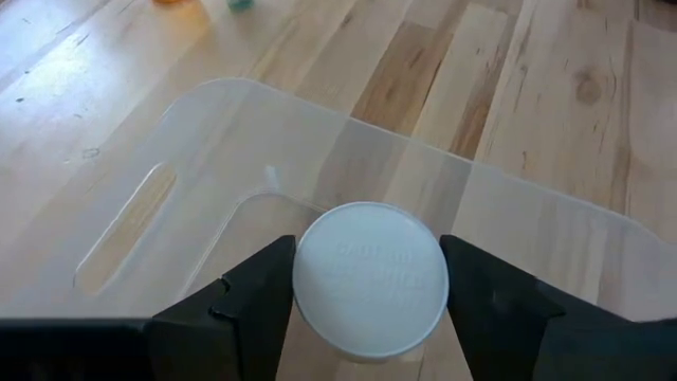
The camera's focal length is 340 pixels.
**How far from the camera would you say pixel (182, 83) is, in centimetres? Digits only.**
24.9

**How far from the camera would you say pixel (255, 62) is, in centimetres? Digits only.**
26.0

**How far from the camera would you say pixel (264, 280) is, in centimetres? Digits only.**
7.5

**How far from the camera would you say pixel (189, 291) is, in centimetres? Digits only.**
18.7

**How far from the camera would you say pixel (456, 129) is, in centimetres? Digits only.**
24.2

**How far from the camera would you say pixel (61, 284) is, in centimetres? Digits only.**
18.6

